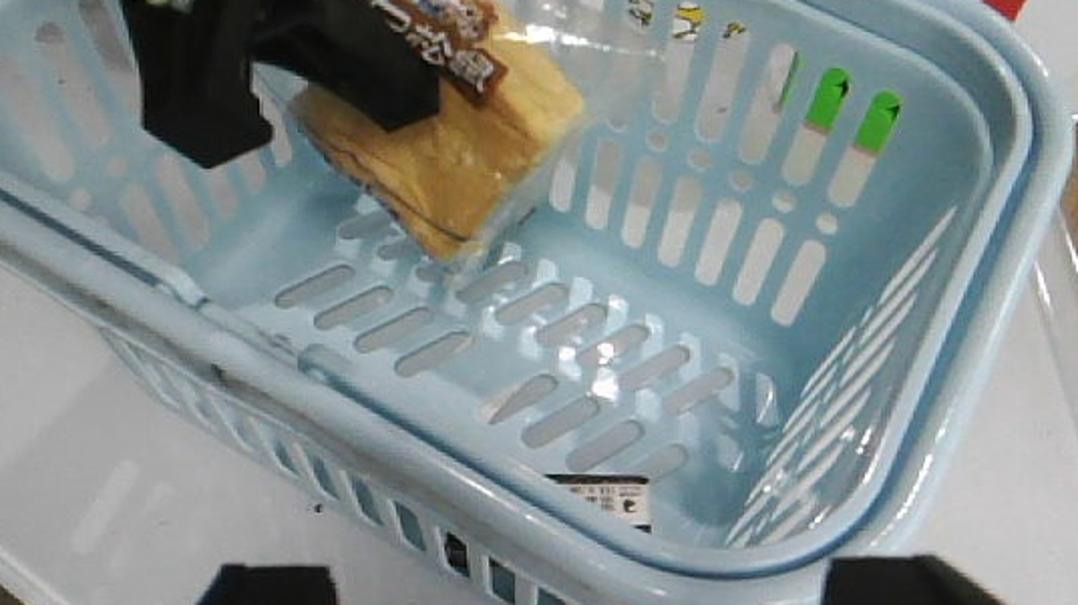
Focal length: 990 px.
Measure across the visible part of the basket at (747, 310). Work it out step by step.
Physical size ≈ 25.0 cm
Edges: (35, 281), (1020, 281)
Size in the image = 1020 - 35 = 985 px
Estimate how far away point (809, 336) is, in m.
0.427
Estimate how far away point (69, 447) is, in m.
0.413
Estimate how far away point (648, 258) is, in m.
0.452
